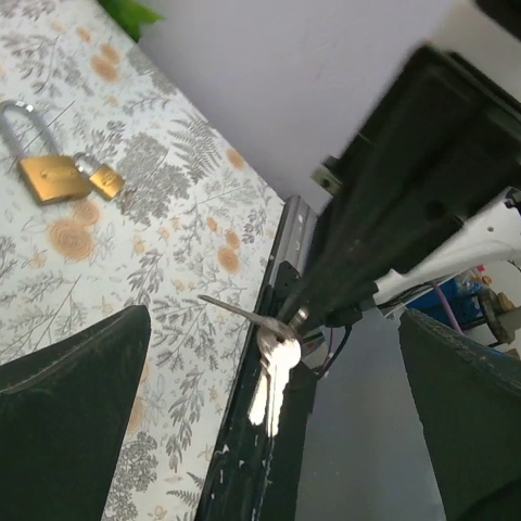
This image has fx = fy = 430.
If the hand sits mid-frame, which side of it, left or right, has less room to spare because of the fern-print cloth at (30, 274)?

Left

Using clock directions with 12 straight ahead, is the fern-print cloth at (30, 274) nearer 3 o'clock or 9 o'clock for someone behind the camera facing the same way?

9 o'clock

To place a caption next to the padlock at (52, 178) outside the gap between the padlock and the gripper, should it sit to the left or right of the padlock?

Left

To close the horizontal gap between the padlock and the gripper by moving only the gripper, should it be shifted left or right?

Left

